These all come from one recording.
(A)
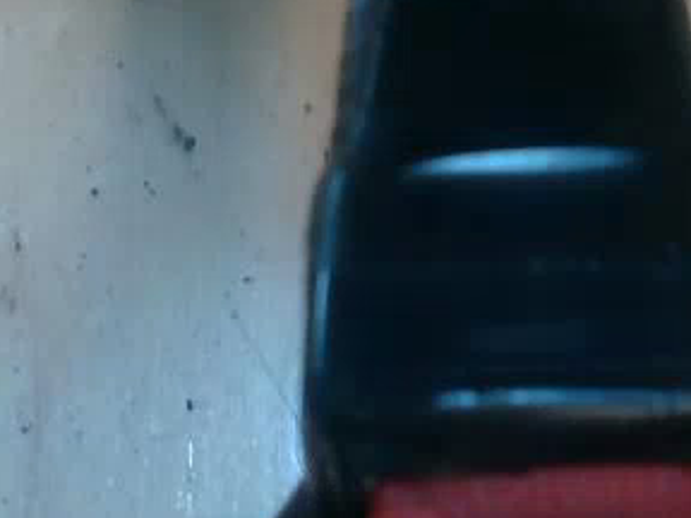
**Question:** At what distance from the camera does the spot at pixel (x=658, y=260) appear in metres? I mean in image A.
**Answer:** 0.085

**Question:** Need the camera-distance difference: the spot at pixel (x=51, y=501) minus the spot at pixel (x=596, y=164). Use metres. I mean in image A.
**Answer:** 0.134

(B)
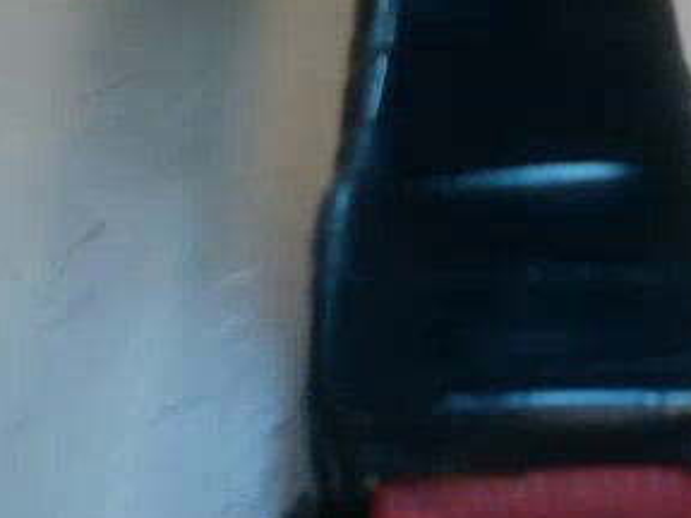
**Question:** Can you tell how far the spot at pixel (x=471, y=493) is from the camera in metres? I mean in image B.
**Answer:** 0.082

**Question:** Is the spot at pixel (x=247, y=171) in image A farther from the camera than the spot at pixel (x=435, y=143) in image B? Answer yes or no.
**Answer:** Yes

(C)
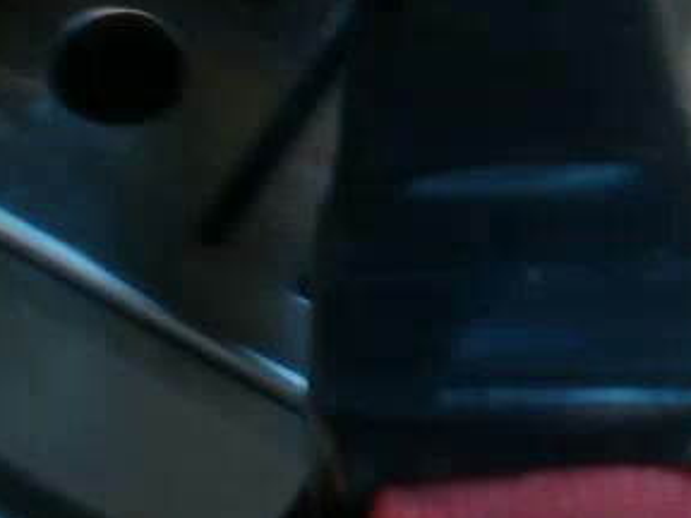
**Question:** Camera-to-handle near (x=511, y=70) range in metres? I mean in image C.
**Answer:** 0.092

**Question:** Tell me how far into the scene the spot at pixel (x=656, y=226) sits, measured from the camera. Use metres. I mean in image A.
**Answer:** 0.086

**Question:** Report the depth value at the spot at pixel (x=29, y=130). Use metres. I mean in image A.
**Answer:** 0.235

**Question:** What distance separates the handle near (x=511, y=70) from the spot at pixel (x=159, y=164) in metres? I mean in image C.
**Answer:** 0.115

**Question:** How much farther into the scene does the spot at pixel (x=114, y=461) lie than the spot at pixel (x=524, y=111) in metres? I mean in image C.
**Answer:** 0.099

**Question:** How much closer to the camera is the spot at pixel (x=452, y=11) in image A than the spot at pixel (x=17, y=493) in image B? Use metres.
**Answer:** 0.130

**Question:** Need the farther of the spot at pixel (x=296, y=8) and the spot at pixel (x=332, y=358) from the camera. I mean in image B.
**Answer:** spot at pixel (x=296, y=8)

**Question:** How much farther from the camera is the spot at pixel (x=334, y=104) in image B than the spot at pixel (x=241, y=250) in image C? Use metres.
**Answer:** 0.047

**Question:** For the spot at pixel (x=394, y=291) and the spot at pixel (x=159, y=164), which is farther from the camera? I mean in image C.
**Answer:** spot at pixel (x=159, y=164)

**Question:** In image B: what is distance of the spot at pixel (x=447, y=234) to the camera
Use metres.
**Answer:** 0.088

